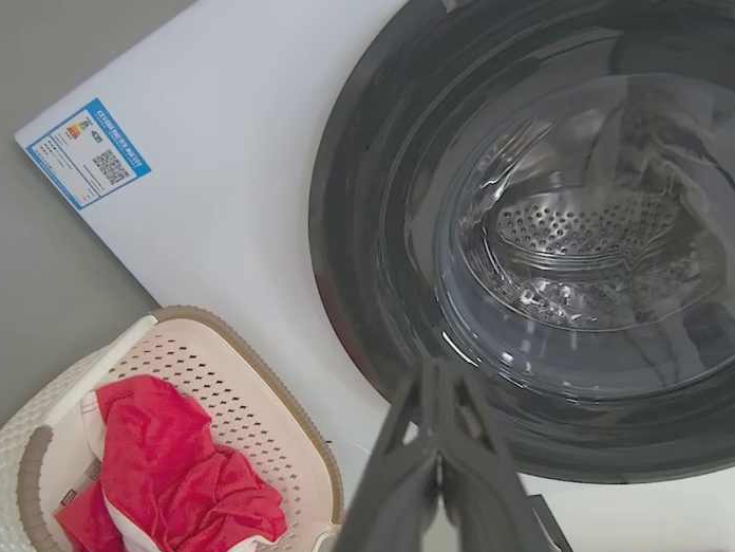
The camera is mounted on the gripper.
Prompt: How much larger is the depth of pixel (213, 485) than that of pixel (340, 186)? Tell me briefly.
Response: 0.112 m.

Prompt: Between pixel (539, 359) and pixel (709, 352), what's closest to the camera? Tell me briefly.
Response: Pixel (709, 352) is nearer the lens.

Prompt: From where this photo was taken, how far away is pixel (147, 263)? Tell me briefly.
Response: 0.564 m, roughly.

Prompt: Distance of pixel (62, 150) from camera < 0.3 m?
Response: no

